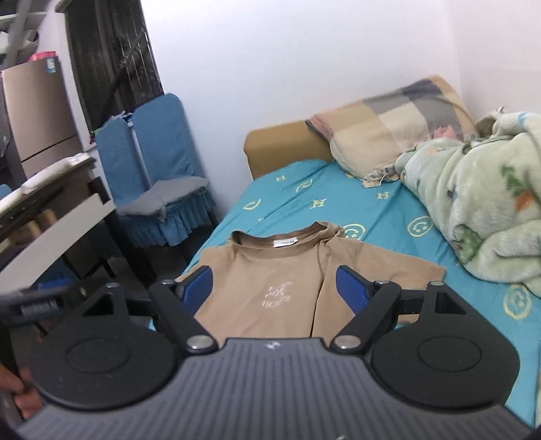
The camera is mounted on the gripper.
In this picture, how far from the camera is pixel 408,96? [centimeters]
The depth is 84.6 centimeters.
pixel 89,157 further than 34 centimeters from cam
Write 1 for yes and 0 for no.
1
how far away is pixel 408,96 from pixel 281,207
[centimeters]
70.5 centimeters
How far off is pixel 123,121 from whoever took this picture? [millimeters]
Estimated at 1321 millimeters.
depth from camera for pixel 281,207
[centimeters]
Estimated at 77.3 centimeters.
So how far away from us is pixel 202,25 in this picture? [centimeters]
About 100.5 centimeters from the camera.
